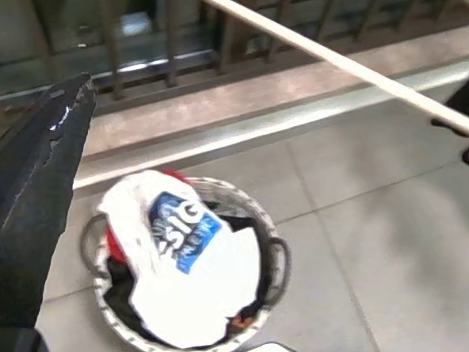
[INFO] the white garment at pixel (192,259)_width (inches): 10.2
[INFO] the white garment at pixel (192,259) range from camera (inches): 39.6
